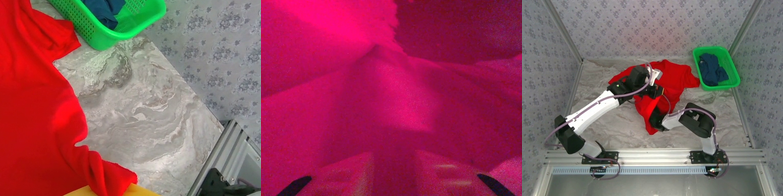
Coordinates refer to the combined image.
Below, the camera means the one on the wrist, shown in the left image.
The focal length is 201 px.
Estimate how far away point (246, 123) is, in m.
0.614
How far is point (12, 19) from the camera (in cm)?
39.1
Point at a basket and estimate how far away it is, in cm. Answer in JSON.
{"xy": [96, 31], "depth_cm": 42.2}
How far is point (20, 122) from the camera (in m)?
0.306
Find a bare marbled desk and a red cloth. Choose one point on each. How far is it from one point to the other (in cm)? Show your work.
Bare marbled desk: at (147, 115), depth ≈ 48.6 cm
Red cloth: at (4, 120), depth ≈ 30.2 cm
Gap in the image plane ≈ 25.2 cm
Depth gap = 48.6 − 30.2 = 18.4 cm
Total distance = √(gap in the image plane² + depth gap²) = √(25.2² + 18.4²) = 31.2 cm
